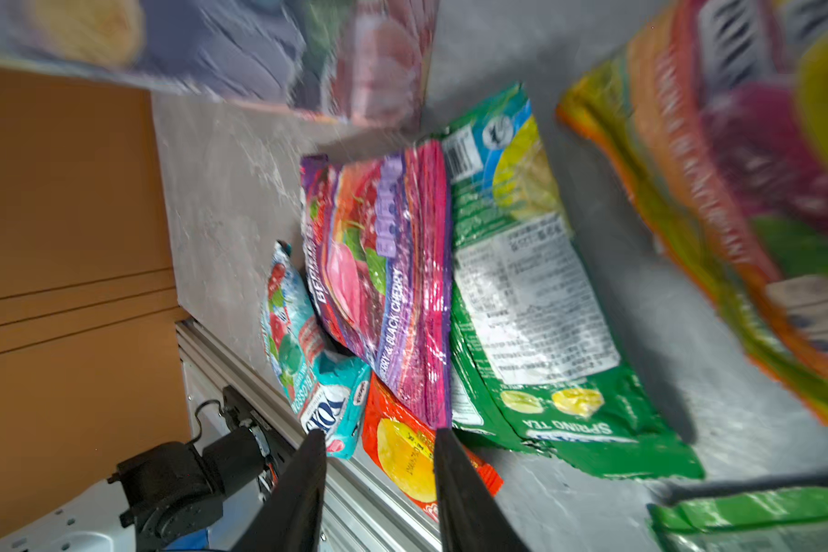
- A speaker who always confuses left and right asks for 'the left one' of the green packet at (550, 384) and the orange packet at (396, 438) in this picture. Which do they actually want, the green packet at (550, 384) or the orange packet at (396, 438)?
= the green packet
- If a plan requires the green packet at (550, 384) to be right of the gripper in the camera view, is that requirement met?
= yes
